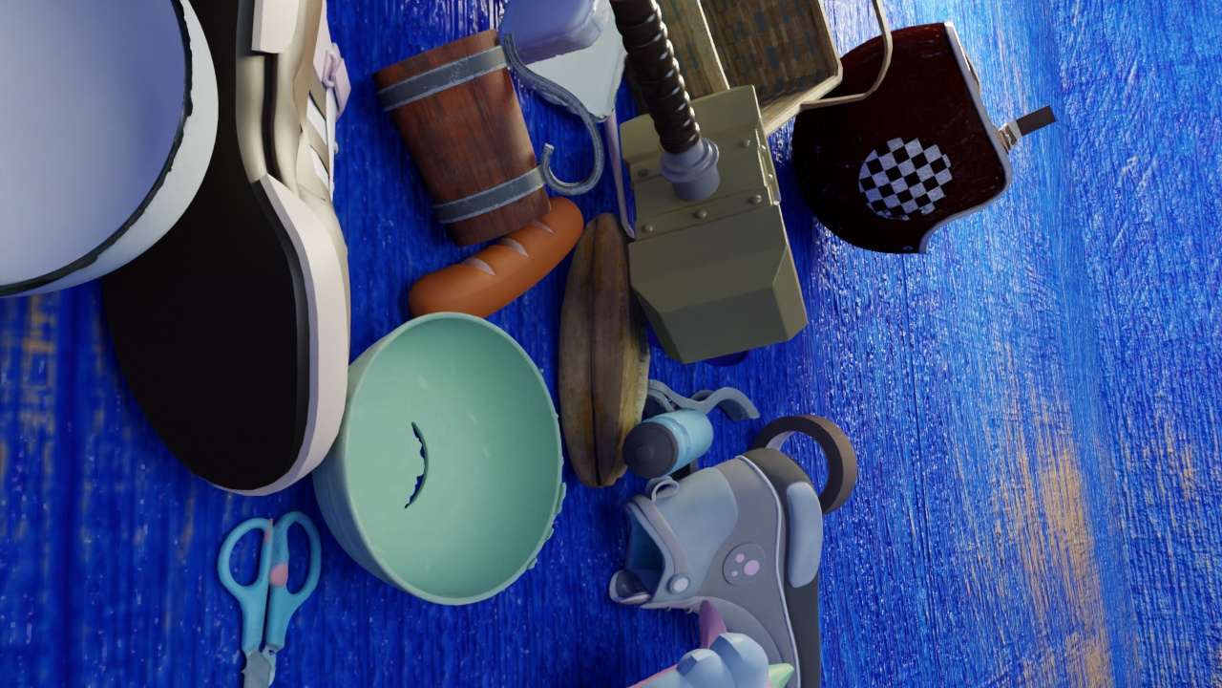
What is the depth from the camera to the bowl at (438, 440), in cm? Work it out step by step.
Opposite edges: (438, 312), (440, 604)
Actual size across the line of sight: about 15.9 cm
Size in pixels = sqrt((440 - 438)^2 + (604 - 312)^2) = 292 px
Focal length: about 880 px
Distance = focal length * actual size / size in pixels = 880 * 15.9 / 292 = 47.9 cm
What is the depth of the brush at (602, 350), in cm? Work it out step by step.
Opposite edges: (602, 213), (602, 486)
Actual size across the line of sight: about 19.5 cm
Size in pixels = 486 - 213 = 273 px
Distance = focal length * actual size / size in pixels = 880 * 19.5 / 273 = 62.9 cm
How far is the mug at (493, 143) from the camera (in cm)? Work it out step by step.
Opposite edges: (453, 42), (540, 218)
Actual size across the line of sight: about 12.0 cm
Size in pixels = sqrt((540 - 453)^2 + (218 - 42)^2) = 196 px
Distance = focal length * actual size / size in pixels = 880 * 12.0 / 196 = 53.9 cm
